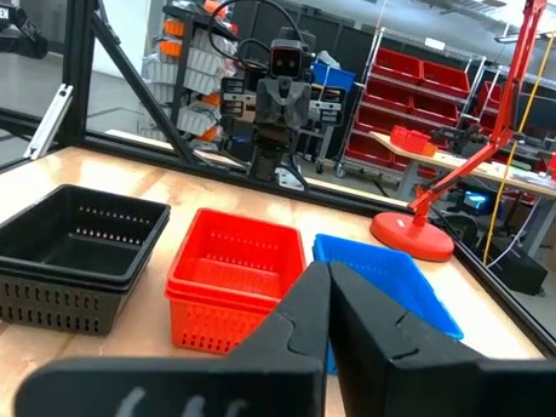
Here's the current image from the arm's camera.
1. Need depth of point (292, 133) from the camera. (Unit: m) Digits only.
0.715
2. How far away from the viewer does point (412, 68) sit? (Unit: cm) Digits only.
369.1
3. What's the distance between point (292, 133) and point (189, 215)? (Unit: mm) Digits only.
256
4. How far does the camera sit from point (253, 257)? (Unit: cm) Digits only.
43.3
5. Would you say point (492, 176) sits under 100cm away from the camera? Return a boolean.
false
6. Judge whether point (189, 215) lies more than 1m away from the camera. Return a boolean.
false
